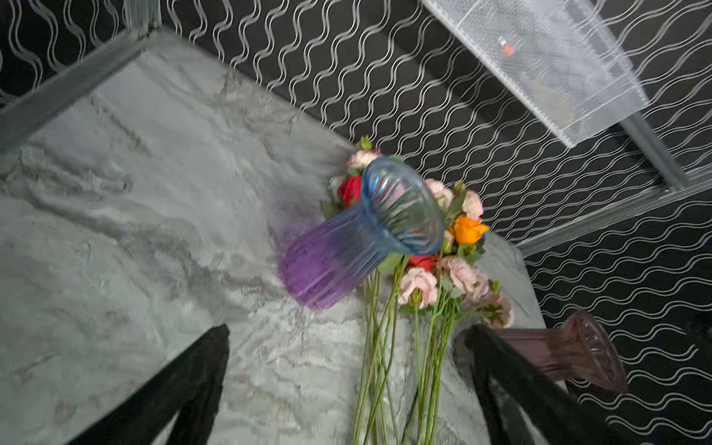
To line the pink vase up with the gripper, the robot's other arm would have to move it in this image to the left.
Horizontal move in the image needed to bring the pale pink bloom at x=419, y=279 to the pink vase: right.
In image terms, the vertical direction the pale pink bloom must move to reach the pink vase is down.
